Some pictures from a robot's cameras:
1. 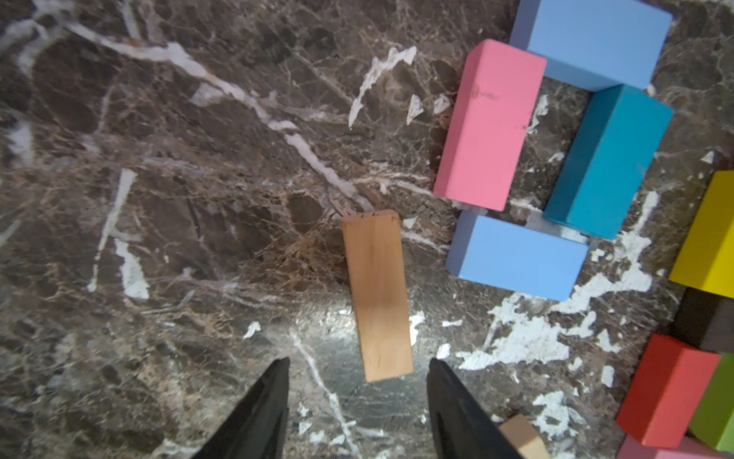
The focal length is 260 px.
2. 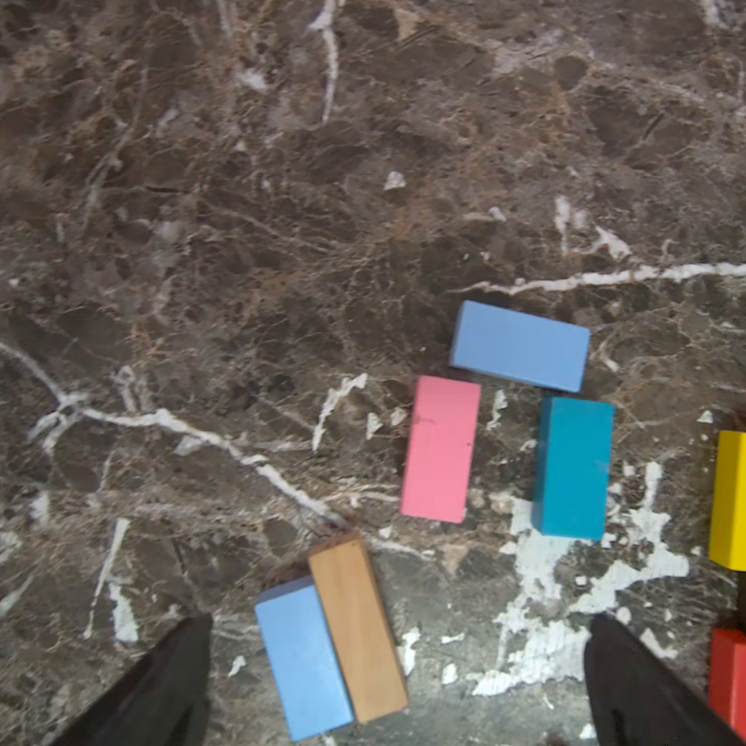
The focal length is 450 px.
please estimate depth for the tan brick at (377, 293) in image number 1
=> 11.5 cm
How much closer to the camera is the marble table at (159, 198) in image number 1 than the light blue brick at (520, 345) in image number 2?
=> 9.6 cm
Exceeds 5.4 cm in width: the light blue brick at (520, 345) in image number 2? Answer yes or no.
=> no
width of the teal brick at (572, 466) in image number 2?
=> 3.3 cm
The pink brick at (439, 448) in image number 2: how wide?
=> 2.9 cm
